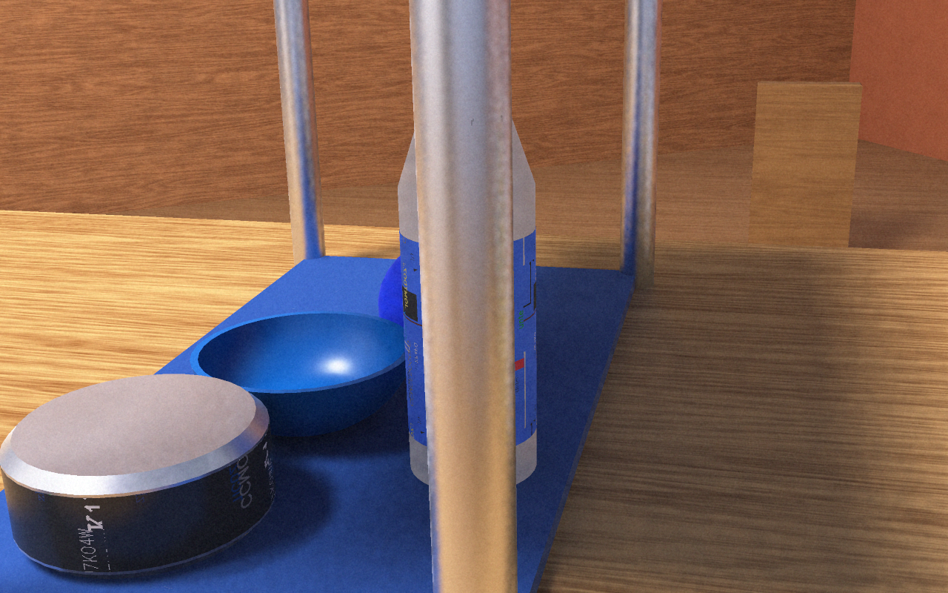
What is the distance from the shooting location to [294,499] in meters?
0.378

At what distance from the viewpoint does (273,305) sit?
0.571 m

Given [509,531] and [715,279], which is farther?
[715,279]

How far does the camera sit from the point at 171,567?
0.334 m

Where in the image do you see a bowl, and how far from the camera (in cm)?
[309, 365], 46.8 cm

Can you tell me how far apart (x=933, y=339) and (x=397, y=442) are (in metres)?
0.273

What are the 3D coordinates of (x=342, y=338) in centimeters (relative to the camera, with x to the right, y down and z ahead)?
(-5.6, 1.8, 47.0)

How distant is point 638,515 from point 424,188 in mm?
200

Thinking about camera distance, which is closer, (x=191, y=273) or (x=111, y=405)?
(x=111, y=405)

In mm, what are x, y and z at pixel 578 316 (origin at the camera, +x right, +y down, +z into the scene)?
(52, 10, 545)

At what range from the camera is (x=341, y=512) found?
369 mm

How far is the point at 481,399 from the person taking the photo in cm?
22.4

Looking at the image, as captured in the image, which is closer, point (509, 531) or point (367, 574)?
point (509, 531)

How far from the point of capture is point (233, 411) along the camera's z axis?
364mm

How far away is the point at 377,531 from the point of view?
35.7cm

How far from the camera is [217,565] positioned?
34.0 cm

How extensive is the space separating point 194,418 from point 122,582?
5.6 centimetres

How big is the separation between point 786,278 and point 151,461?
0.400 metres
